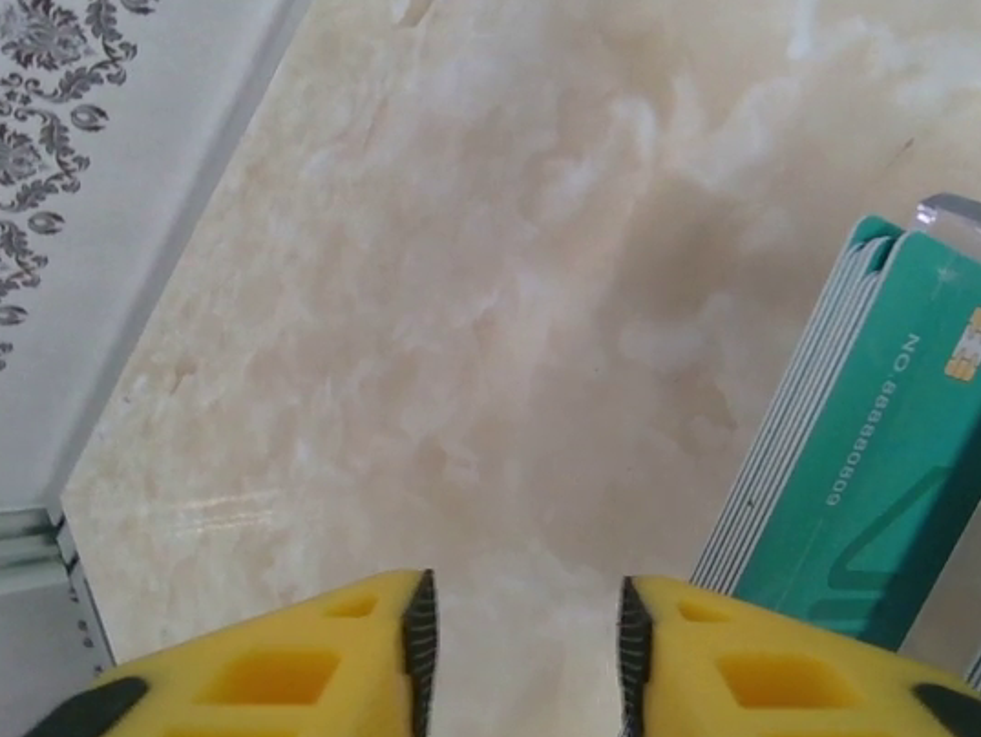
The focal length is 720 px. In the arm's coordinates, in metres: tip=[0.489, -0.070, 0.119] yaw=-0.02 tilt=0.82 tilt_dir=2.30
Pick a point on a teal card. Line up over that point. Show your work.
Teal card: pixel (901, 452)
Spot straight below the gripper: (772, 525)
Error right in the image ≈ 0.039 m
Error up in the image ≈ 0.021 m
Image right, in the arm's axes = (cos(yaw), sin(yaw)) = (cos(-0.02), sin(-0.02)) = (1.000, -0.020)
Image up, in the arm's axes = (-sin(yaw), cos(yaw)) = (0.020, 1.000)
Move = error right × image right + error up × image up = 0.039 × (1.000, -0.020) + 0.021 × (0.020, 1.000) = (0.039, 0.020) m
New position = tip + move = (0.489, -0.070) + (0.039, 0.020) = (0.528, -0.050) m
Length of the move = √(0.039² + 0.020²) = 0.044 m
Already lined up (within 0.02 m)? 0.044 ≥ 0.02, so no
